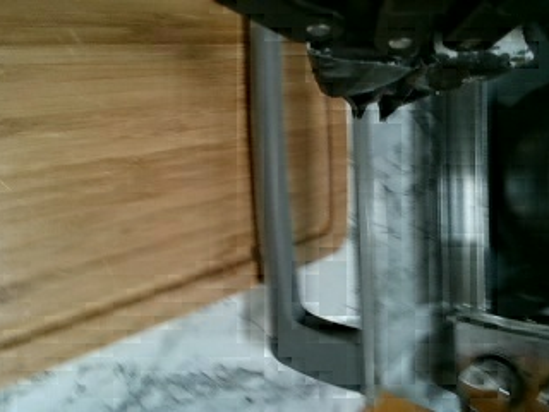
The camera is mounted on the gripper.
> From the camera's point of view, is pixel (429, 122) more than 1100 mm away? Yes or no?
no
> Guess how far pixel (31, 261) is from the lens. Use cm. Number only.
22.4
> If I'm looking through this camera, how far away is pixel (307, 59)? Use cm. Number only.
32.2
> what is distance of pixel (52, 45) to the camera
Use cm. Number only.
22.6
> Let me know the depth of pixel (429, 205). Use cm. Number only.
44.0
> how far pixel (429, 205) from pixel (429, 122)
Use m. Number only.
0.069
